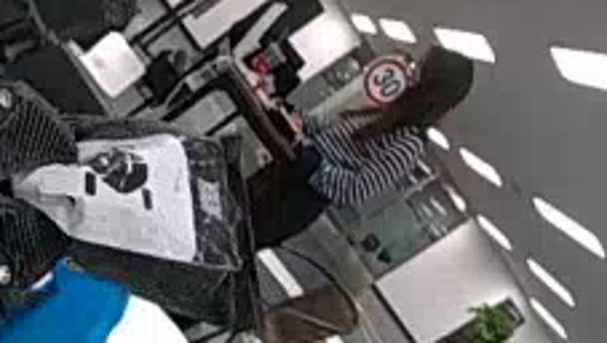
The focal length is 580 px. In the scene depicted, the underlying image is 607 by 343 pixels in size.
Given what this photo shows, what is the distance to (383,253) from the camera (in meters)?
6.62

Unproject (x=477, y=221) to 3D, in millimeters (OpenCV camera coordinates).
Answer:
(1902, 549, 6563)

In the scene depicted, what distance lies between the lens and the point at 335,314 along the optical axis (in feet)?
7.96

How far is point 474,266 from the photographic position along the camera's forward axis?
21.648 ft

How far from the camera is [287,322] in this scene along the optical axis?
2.27 m

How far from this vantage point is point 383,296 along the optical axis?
260.92 inches

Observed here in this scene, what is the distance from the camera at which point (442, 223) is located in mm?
6573

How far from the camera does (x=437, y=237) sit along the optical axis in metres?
6.58

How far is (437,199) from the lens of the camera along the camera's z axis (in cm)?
656.9

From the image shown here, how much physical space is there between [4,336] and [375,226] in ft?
20.56

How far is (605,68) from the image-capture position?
3.65 metres

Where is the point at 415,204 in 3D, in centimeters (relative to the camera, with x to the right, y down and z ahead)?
(123.4, 37.5, 658.0)

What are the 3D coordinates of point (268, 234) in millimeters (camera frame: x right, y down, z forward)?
(-122, 215, 1980)
